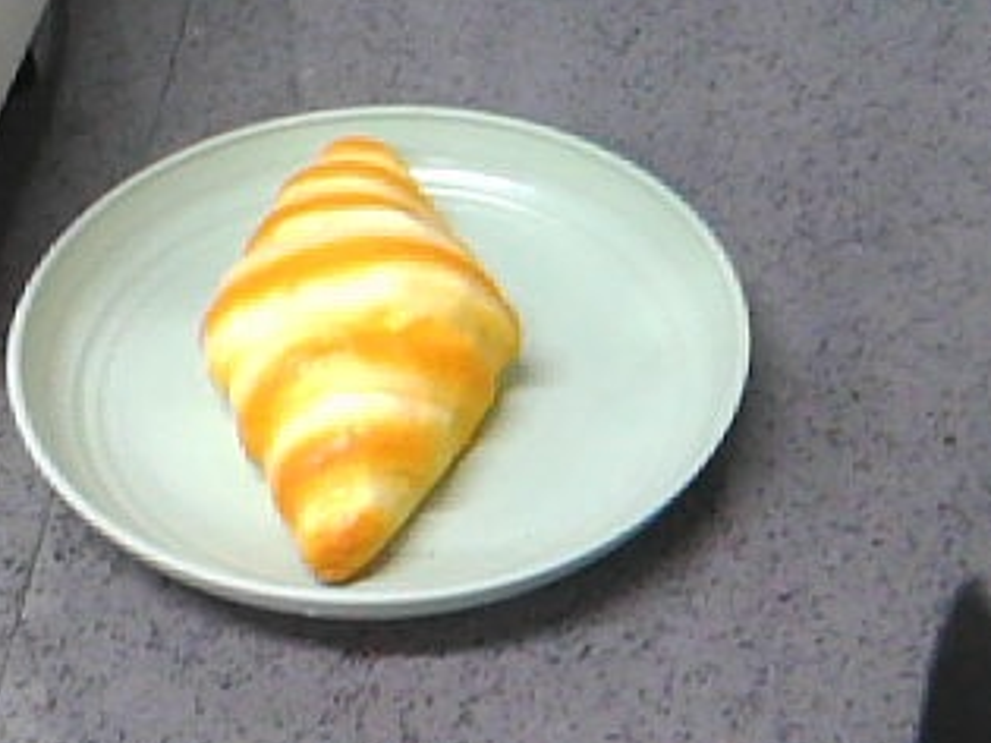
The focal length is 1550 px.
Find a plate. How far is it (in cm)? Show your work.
Position in the image: (624, 385)
Edge pixels: (7, 362), (747, 362)
Size in the image = 747 − 7 = 740 px
Physical size ≈ 19.2 cm
Distance = focal length × physical size / size in the image = 1550 × 19.2 / 740 = 40.2 cm
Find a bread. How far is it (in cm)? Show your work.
Position in the image: (360, 338)
Edge pixels: (240, 439), (475, 259)
Size in the image = √((475 − 240)² + (439 − 259)²) = 296 px
Physical size ≈ 7.6 cm
Distance = focal length × physical size / size in the image = 1550 × 7.6 / 296 = 39.8 cm
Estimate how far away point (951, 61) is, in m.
0.539
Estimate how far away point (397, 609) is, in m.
0.346
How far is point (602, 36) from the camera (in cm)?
56.5
